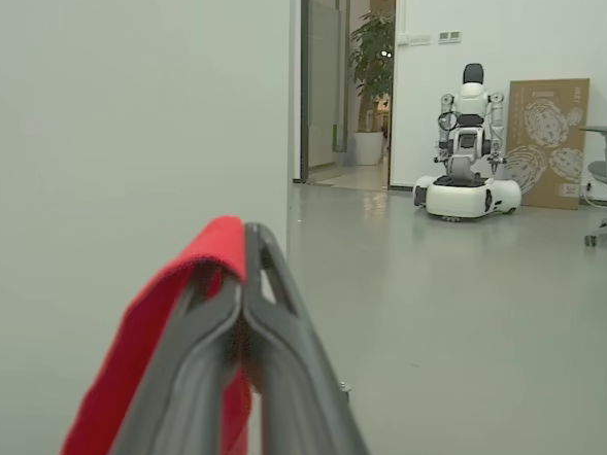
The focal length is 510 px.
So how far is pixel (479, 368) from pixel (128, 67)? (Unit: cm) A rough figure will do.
Estimated: 135 cm.
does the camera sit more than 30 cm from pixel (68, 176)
yes
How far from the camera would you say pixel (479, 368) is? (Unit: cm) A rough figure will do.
It's 162 cm away.
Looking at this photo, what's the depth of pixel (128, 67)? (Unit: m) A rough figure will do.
Somewhere near 0.81 m.
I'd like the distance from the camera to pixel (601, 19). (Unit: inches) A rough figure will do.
Pixel (601, 19) sits about 144 in away.
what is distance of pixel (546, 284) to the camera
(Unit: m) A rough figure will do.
2.39 m, roughly.
